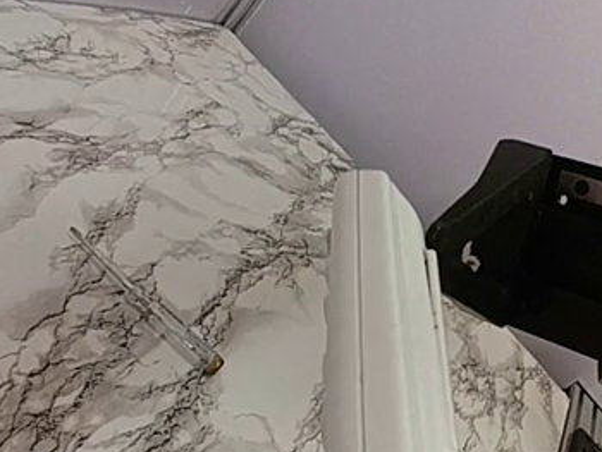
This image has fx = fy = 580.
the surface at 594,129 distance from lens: 63 cm
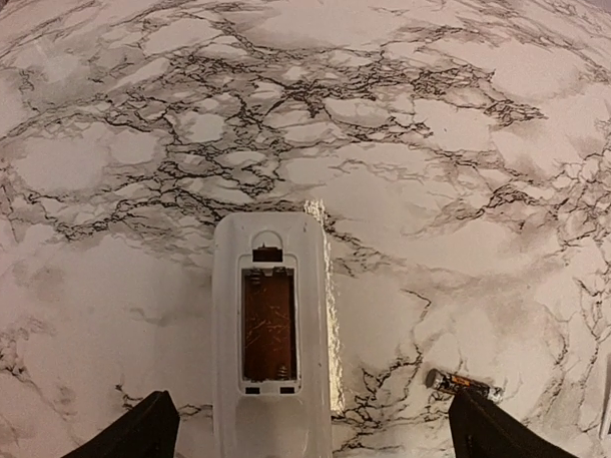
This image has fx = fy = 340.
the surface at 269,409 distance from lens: 12 cm
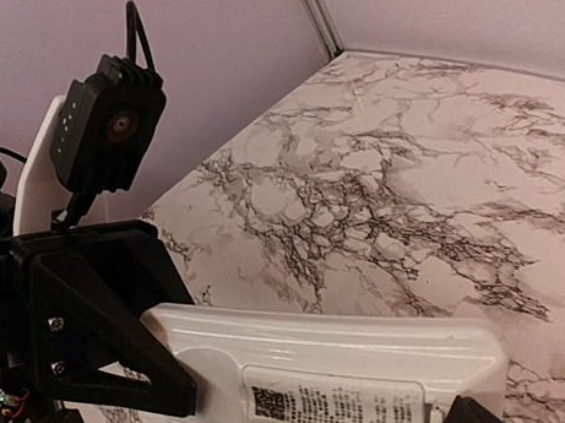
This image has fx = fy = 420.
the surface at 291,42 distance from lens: 79 cm
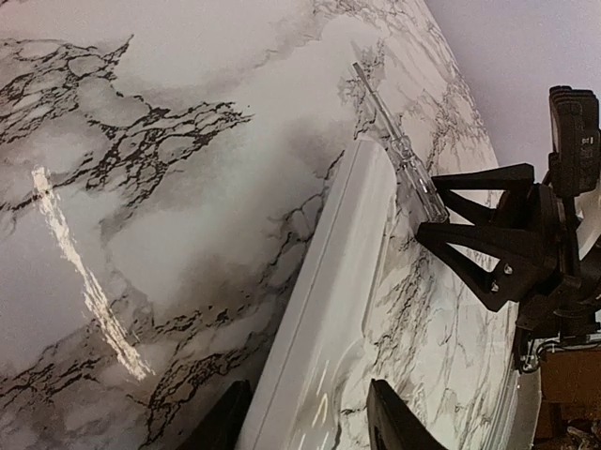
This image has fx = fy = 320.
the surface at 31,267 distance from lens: 6 cm
